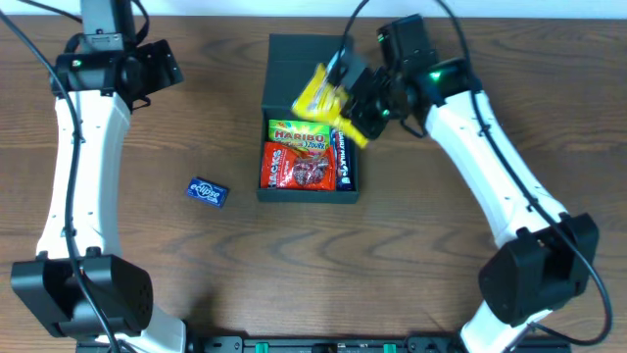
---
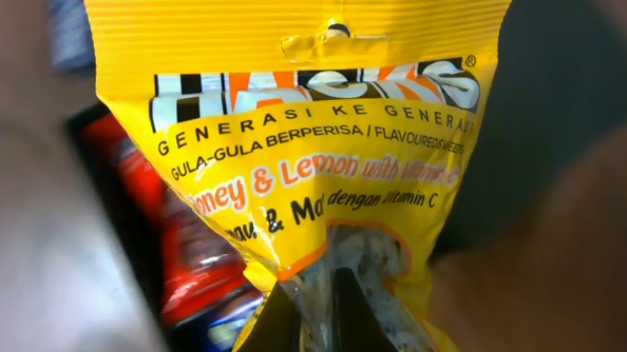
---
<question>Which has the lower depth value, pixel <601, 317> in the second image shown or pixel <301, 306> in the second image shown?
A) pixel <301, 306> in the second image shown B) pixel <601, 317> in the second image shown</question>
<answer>A)</answer>
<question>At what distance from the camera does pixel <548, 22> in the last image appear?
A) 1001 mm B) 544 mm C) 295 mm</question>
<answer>C)</answer>
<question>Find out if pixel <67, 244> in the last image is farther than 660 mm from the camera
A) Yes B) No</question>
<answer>B)</answer>
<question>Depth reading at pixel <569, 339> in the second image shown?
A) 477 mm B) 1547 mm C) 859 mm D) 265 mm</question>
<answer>D)</answer>
